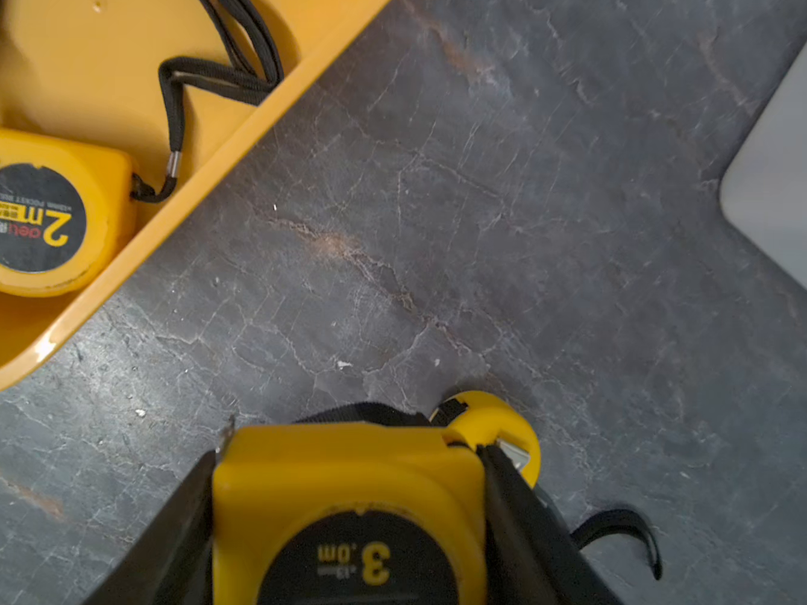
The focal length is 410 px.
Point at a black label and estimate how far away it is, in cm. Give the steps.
Location: (360, 569)
Endpoints: (269, 568), (451, 568)
Apparent size = 451 − 269 = 182 px
Real size ≈ 3.4 cm
Depth = focal length × real size / apparent size = 410 × 3.4 / 182 = 7.7 cm
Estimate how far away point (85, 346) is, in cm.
17.8
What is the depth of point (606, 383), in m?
0.226
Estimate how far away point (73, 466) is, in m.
0.183
